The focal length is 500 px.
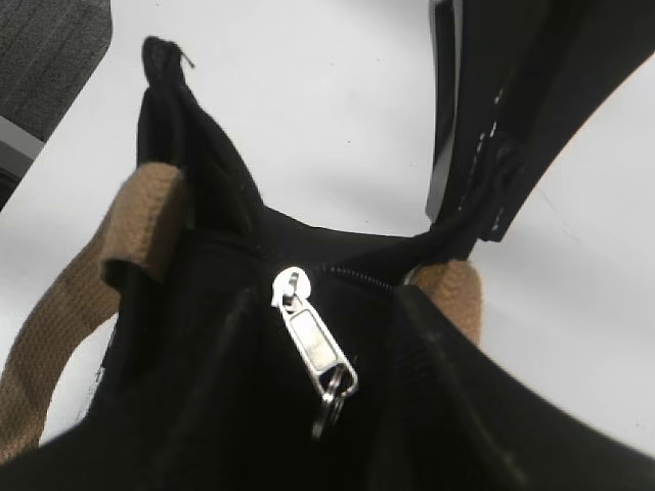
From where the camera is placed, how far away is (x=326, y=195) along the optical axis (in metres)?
0.337

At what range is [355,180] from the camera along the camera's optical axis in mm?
343

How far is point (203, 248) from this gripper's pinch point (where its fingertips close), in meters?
0.038

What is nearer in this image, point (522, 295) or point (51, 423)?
point (51, 423)

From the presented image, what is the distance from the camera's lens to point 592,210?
1.166 ft

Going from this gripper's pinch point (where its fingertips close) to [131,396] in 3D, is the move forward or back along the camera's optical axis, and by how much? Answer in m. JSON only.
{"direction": "back", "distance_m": 0.046}

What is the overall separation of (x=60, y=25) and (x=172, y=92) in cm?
160.1

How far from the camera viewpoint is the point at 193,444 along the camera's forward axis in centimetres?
6.8

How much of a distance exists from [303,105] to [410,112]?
0.256 ft

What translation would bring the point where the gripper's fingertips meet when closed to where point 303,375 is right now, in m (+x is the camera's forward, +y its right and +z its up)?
(0.001, -0.005, -0.011)

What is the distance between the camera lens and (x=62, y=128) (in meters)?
0.333

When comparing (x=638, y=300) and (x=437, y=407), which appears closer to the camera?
(x=437, y=407)

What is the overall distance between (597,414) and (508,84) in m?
0.262

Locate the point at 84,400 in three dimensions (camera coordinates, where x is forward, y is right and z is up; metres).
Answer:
(0.280, -0.135, -0.096)

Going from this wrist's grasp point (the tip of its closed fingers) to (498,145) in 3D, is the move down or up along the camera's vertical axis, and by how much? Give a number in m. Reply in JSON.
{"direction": "up", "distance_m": 0.047}

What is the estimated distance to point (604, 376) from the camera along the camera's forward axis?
12.40 inches

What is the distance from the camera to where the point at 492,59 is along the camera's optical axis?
124 millimetres

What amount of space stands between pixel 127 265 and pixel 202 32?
0.300 meters

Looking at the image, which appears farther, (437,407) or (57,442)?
(437,407)

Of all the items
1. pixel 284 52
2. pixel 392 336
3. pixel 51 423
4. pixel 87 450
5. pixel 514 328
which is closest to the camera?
pixel 87 450

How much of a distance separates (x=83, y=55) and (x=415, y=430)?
1575 mm

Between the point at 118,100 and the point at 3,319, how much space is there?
0.156 meters

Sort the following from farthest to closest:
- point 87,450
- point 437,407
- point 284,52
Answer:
point 284,52 → point 437,407 → point 87,450

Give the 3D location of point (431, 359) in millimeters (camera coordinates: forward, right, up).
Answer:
(89, 18, -24)

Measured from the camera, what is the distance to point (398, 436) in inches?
4.43

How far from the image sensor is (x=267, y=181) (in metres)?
0.336

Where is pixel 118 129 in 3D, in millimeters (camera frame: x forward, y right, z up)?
(337, -141, 65)
